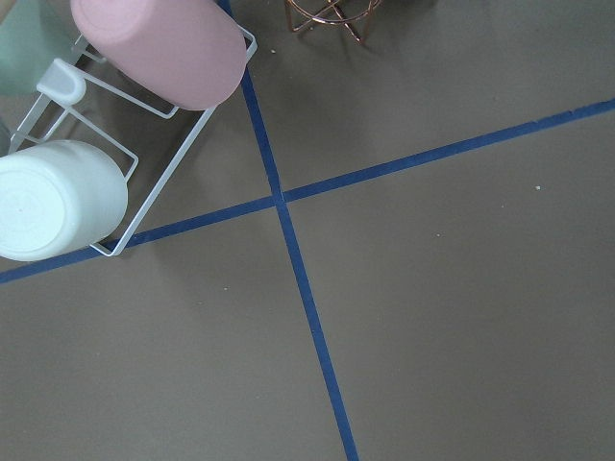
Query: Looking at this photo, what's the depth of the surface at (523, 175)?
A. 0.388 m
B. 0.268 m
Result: A.
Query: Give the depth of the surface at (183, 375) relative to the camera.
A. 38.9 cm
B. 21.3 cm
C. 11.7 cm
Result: A.
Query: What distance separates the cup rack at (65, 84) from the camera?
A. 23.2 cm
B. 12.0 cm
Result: A.
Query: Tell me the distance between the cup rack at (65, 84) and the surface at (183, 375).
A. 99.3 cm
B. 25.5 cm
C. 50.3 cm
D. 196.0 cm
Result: B.
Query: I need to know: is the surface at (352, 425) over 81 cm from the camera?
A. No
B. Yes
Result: A.
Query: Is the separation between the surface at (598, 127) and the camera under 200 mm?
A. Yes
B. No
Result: B.
